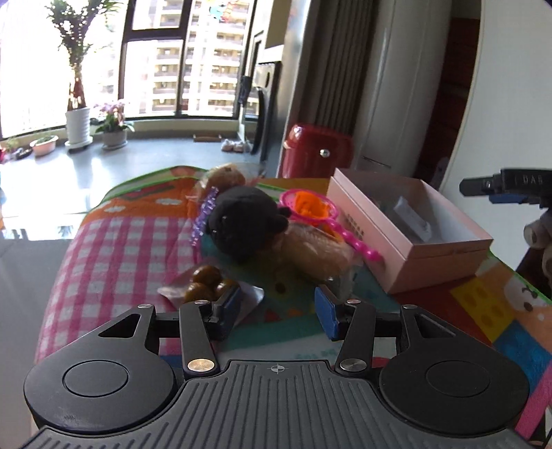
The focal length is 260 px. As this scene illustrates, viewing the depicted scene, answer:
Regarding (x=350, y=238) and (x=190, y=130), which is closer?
(x=350, y=238)

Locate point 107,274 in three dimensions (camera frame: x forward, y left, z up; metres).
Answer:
(0.210, 0.166, -0.047)

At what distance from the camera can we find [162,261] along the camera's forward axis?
0.246m

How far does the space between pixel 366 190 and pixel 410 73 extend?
2.550 feet

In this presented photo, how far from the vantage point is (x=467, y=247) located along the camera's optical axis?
256 mm

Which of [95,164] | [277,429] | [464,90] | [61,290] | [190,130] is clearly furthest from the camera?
[190,130]

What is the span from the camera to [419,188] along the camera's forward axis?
428 millimetres

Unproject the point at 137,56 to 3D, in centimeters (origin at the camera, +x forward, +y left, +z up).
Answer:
(199.2, 148.7, 181.5)

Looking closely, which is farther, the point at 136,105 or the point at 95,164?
the point at 136,105

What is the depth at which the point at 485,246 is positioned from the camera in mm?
274

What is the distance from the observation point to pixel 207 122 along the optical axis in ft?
8.374

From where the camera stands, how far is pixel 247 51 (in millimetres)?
2264

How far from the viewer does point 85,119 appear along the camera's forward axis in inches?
72.79

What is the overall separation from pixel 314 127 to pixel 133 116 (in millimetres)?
2413

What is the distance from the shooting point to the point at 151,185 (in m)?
0.381

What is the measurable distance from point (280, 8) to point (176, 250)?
82.90 inches

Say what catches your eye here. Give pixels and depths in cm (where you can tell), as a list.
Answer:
- purple beaded strand (204,214)
- table (145,238): 27.1 cm
- pink box (445,256): 24.7 cm
- black plush toy (245,221): 24.3 cm
- pink toy racket (311,207): 35.2 cm
- wrapped bread roll (316,250): 25.0 cm

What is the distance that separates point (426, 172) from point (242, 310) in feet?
3.954
